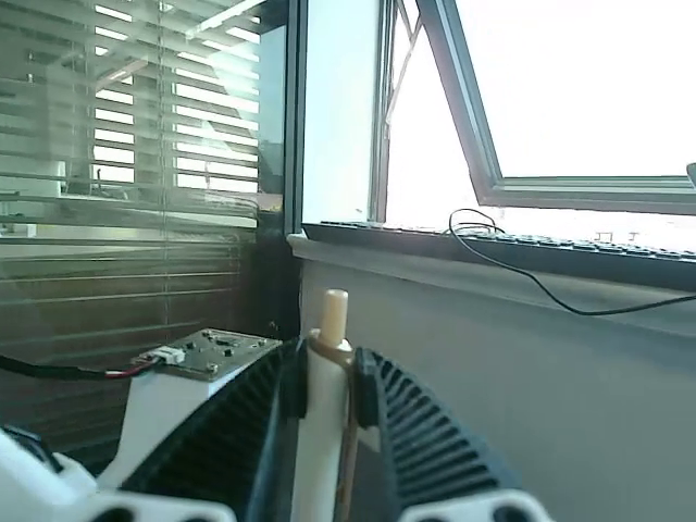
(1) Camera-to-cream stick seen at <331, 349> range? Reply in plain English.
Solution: The cream stick seen at <331, 349> sits 12.8 centimeters from the camera.
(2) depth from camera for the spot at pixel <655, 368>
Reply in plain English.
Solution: The spot at pixel <655, 368> is at a depth of 40.7 centimeters.
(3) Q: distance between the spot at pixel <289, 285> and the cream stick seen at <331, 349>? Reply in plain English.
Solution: The direct distance between the spot at pixel <289, 285> and the cream stick seen at <331, 349> works out to 67.2 centimeters.
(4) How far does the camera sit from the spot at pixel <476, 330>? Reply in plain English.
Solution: The camera is separated from the spot at pixel <476, 330> by 53.7 centimeters.
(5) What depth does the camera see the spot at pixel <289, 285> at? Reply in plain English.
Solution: The z-distance from the camera to the spot at pixel <289, 285> is 79.1 centimeters.
